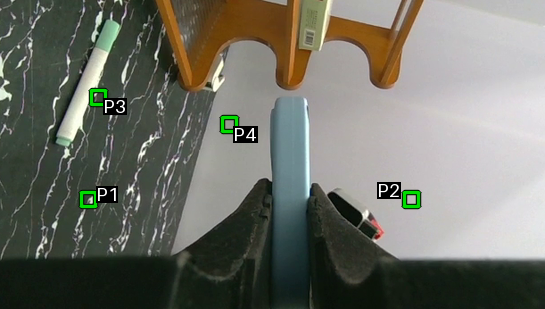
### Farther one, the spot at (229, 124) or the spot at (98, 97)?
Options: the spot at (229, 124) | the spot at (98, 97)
the spot at (229, 124)

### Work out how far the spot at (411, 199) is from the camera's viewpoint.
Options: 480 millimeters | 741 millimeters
741 millimeters

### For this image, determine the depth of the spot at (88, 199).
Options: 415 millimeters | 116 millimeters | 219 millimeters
415 millimeters

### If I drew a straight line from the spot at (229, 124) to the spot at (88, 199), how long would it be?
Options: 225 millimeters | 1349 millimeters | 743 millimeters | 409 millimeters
409 millimeters

